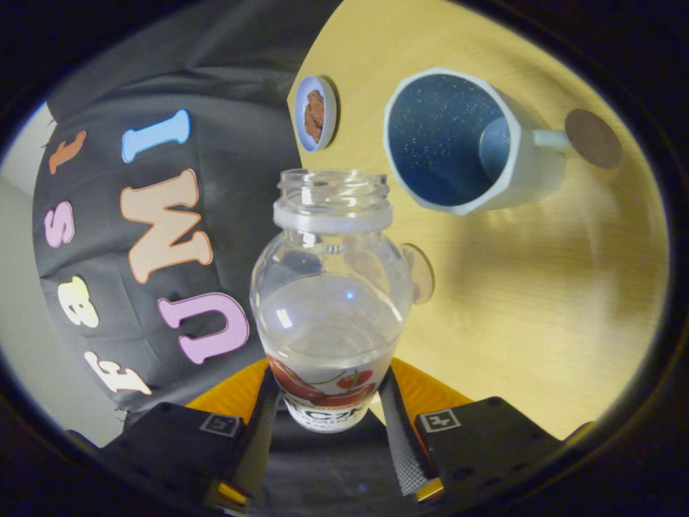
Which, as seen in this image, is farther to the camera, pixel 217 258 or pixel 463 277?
pixel 217 258

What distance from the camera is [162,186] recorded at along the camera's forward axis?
1.789 ft

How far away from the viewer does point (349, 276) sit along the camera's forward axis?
7.8 centimetres

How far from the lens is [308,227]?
0.073m

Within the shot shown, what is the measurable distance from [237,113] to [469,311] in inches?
34.68

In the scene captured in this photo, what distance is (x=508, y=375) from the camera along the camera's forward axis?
0.173 m

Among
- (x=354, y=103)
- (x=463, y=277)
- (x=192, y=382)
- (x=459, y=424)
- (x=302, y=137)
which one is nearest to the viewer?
(x=459, y=424)

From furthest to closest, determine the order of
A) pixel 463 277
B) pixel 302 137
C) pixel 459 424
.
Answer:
1. pixel 302 137
2. pixel 463 277
3. pixel 459 424

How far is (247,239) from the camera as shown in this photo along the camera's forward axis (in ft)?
2.227

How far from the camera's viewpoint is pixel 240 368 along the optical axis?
71.7 cm

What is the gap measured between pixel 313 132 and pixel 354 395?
0.492m

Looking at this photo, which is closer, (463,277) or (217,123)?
(463,277)

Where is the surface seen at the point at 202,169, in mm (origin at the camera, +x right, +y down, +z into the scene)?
(-440, -327, 590)

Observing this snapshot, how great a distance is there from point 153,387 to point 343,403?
3.506ft

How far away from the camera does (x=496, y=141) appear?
0.436 ft

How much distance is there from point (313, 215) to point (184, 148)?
80.2 cm

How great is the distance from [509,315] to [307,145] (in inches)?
19.54

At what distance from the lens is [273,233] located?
0.707 metres

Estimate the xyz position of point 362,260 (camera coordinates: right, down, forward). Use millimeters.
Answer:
(6, 1, 80)

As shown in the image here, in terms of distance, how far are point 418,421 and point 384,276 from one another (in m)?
0.066

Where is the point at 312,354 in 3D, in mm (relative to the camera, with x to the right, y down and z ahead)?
(-11, 40, 79)

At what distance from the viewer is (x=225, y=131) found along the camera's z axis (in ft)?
1.933

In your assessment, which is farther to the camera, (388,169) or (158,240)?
(158,240)
